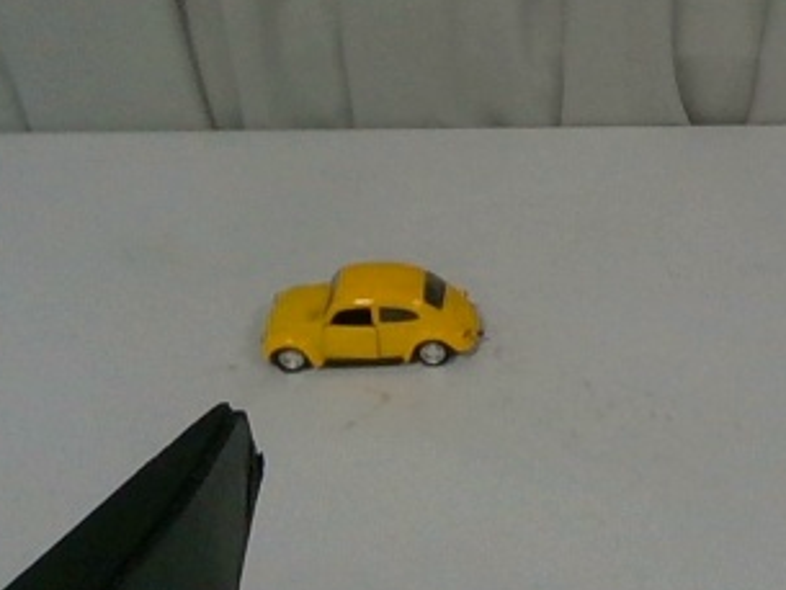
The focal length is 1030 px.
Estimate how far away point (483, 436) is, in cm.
44.0
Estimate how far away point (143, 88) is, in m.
0.639
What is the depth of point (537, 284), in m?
0.540
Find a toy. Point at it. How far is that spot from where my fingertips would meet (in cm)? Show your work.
Where the fingertips would meet: pixel (620, 412), depth ≈ 10.0 cm
Toy: pixel (380, 313), depth ≈ 44.5 cm
Forward = object depth - fingertip depth = 44.5 - 10.0 = 34.5 cm
Right of the fingertips ≈ -7.7 cm
Down from the fingertips ≈ 3.4 cm
Total distance = √(forward² + right² + down²) = √(34.5² + (-7.7)² + 3.4²) = 35.5 cm
